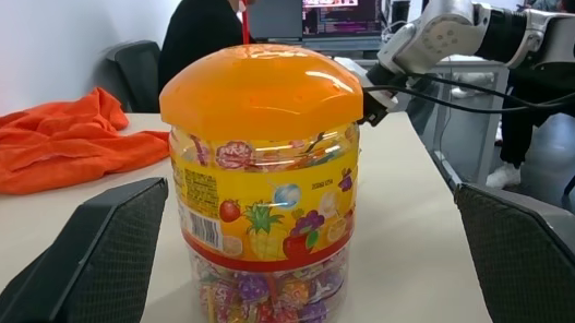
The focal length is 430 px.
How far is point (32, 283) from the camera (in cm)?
6.1
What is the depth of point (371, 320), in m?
0.327
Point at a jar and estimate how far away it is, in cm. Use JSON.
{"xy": [261, 116], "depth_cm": 24.6}
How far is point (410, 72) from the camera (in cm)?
48.2
